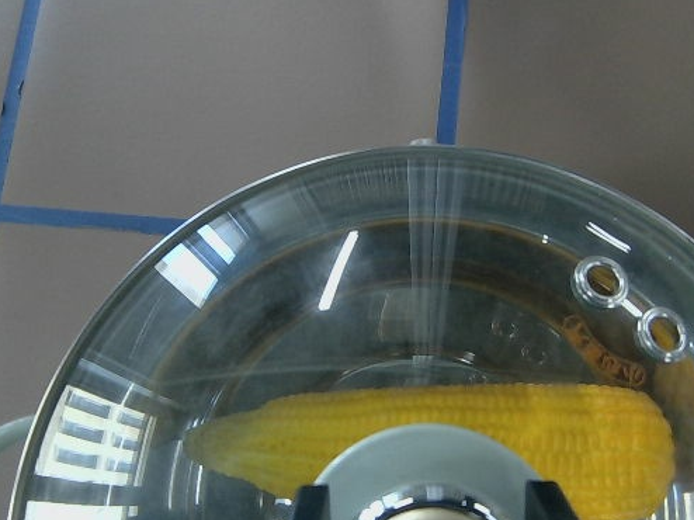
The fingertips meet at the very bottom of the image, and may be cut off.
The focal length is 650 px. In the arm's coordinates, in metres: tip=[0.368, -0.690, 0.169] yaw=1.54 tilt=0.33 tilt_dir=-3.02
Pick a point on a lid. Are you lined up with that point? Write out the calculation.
Lid: at (406, 264)
Going straight down, the gripper lands at: (426, 518)
Gap right in the image ≈ -0.004 m
Gap up in the image ≈ 0.082 m
Image right, in the arm's axes = (cos(yaw), sin(yaw)) = (cos(1.54), sin(1.54)) = (0.031, 1.000)
Image up, in the arm's axes = (-sin(yaw), cos(yaw)) = (-1.000, 0.031)
Move = gap right · image right + gap up · image up = -0.004 · (0.031, 1.000) + 0.082 · (-1.000, 0.031) = (-0.082, -0.001) m
Target = tip + move = (0.368, -0.690) + (-0.082, -0.001) = (0.286, -0.691) m
Length of the move = √((-0.082)² + (-0.001)²) = 0.082 m
Lined up (within 0.02 m)? 0.082 ≥ 0.02, so no
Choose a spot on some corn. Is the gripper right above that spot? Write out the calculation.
Corn: at (600, 440)
Going straight down, the gripper lands at: (426, 518)
Gap right in the image ≈ 0.063 m
Gap up in the image ≈ 0.017 m
Image right, in the arm's axes = (cos(yaw), sin(yaw)) = (cos(1.54), sin(1.54)) = (0.031, 1.000)
Image up, in the arm's axes = (-sin(yaw), cos(yaw)) = (-1.000, 0.031)
Move = gap right · image right + gap up · image up = 0.063 · (0.031, 1.000) + 0.017 · (-1.000, 0.031) = (-0.015, 0.064) m
Target = tip + move = (0.368, -0.690) + (-0.015, 0.064) = (0.353, -0.626) m
Length of the move = √((-0.015)² + 0.064²) = 0.066 m
Lined up (within 0.02 m)? 0.066 ≥ 0.02, so no
